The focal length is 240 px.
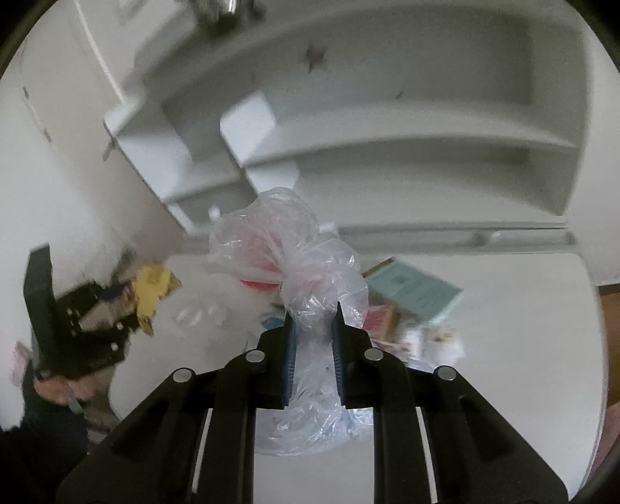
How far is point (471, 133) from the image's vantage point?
218 millimetres

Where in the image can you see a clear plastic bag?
(314,279)

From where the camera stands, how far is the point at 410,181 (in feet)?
1.230

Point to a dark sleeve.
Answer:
[35,445]

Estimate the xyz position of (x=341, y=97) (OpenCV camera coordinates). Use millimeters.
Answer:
(57, -267, 347)

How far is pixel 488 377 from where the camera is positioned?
169 millimetres

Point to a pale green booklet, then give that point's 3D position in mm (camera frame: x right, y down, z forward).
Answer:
(417,291), at (108, 40, 219)

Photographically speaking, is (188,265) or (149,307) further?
(188,265)

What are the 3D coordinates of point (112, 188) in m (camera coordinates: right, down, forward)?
(-1.003, -0.322, 0.873)

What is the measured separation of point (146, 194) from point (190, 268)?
25.79 inches

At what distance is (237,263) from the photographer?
177mm

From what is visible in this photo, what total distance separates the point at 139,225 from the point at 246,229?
1.219m

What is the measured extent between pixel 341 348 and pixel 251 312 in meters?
0.267

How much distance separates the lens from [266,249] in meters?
0.166

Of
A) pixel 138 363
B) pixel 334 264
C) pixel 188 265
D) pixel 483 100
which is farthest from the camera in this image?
pixel 188 265

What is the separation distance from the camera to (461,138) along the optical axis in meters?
0.225

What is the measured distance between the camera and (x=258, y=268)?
169mm

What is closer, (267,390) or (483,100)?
(267,390)

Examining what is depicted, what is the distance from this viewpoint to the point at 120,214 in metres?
1.021

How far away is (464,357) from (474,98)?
394 millimetres
